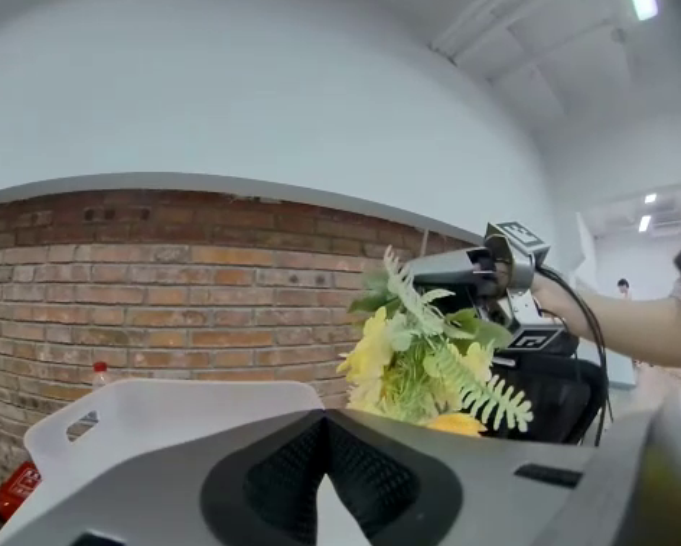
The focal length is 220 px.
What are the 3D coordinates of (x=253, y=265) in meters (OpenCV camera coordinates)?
(-0.247, -0.027, 0.591)

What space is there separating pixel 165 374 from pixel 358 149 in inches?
33.92

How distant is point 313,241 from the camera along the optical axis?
0.683m

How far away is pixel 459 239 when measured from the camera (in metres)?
1.026

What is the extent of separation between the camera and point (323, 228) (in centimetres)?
70.4

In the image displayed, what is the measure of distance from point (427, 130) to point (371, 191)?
48.1cm

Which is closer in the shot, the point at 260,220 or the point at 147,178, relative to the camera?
the point at 147,178

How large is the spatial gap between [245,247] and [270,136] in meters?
0.311

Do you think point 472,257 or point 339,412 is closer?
point 339,412

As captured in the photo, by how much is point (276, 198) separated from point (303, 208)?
10.3 centimetres

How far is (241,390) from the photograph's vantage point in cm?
31.7

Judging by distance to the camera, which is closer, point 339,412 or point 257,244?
point 339,412

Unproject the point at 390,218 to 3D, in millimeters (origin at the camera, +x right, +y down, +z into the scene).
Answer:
(176, -192, 770)

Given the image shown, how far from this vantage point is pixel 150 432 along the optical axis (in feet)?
0.767

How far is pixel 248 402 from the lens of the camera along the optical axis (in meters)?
0.317

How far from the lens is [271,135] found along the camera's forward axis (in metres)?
0.522

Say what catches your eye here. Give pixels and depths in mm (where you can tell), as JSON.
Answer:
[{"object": "white basket", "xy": [172, 413], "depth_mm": 261}, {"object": "flowers", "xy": [424, 358]}]

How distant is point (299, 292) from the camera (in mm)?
642
